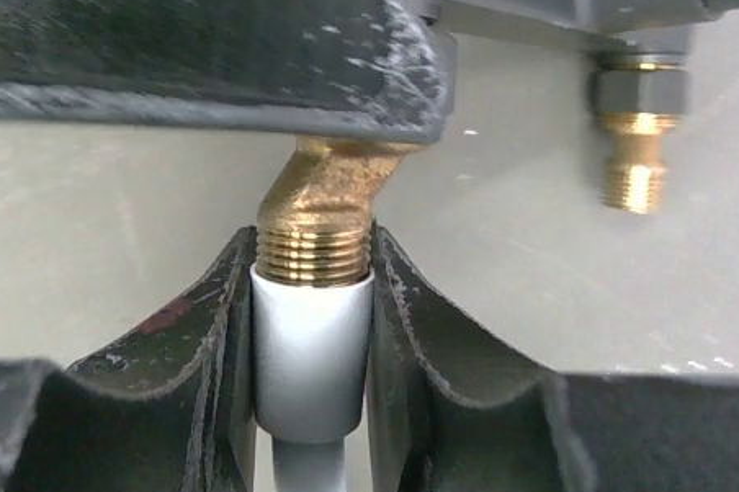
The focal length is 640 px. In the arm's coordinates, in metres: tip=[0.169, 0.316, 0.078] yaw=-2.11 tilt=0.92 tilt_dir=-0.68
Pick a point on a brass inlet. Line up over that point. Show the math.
Brass inlet: pixel (314, 214)
Going straight down, the gripper lands at: (319, 242)
Gap right in the picture ≈ -0.008 m
Gap up in the picture ≈ 0.009 m
Picture right, in the arm's axes = (cos(yaw), sin(yaw)) = (cos(-2.11), sin(-2.11)) = (-0.513, -0.858)
Picture up, in the arm's axes = (-sin(yaw), cos(yaw)) = (0.858, -0.513)
Move = gap right * picture right + gap up * picture up = -0.008 * (-0.513, -0.858) + 0.009 * (0.858, -0.513) = (0.012, 0.002) m
New position = tip + move = (0.169, 0.316) + (0.012, 0.002) = (0.181, 0.318) m
Distance to move = sqrt(0.012^2 + 0.002^2) = 0.012 m
Lined up before the move (within 0.02 m)? 0.012 < 0.02, so yes
